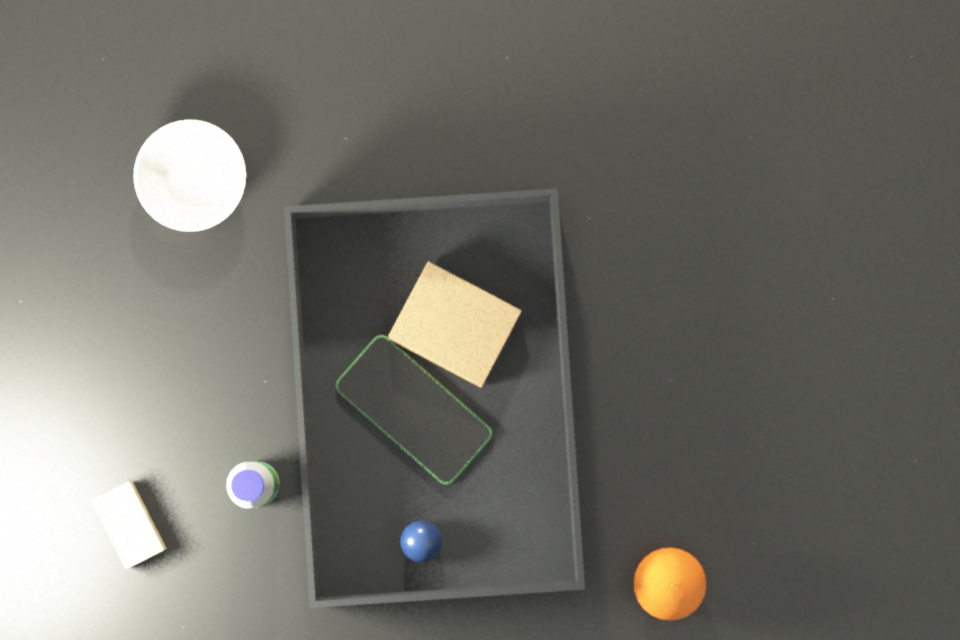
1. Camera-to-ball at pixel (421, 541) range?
Around 8.9 feet.
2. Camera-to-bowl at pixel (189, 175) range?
Around 9.1 feet.
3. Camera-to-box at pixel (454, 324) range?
Around 9.0 feet.
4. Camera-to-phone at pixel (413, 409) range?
Around 9.1 feet.
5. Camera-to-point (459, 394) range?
Around 9.1 feet.
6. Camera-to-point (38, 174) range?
Around 9.1 feet.
